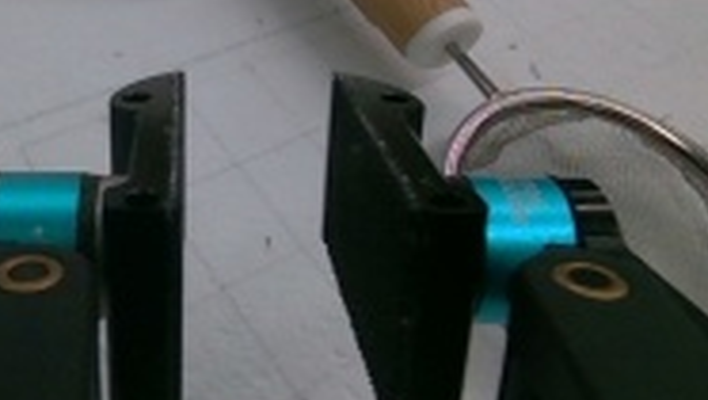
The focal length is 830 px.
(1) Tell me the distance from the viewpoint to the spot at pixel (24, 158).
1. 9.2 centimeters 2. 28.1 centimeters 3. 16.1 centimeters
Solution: 3.
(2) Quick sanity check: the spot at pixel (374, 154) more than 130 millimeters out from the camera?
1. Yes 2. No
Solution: 2.
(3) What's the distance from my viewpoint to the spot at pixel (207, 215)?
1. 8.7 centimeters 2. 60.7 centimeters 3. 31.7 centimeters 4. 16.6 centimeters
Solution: 4.
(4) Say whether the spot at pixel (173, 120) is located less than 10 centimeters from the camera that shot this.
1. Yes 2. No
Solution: 1.
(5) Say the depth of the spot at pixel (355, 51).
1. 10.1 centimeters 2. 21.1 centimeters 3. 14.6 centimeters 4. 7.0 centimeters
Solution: 2.
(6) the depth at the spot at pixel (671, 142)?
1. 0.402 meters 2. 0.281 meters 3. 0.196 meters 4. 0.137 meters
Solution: 3.
